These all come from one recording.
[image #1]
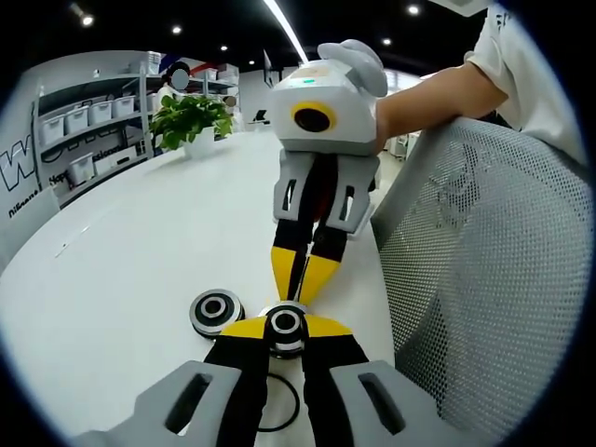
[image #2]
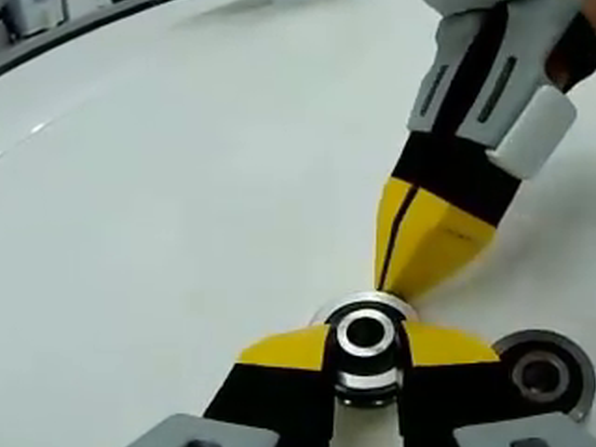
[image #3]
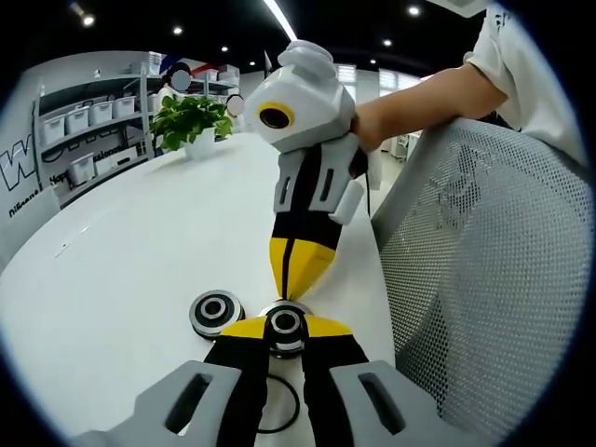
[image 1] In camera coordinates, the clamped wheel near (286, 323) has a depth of 0.123 m.
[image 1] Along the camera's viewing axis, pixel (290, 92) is 0.091 m out.
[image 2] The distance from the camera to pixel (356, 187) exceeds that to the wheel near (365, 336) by 0.092 m.
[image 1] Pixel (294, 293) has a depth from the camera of 0.150 m.
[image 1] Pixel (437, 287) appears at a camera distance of 0.144 m.
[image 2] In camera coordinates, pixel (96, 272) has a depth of 0.198 m.
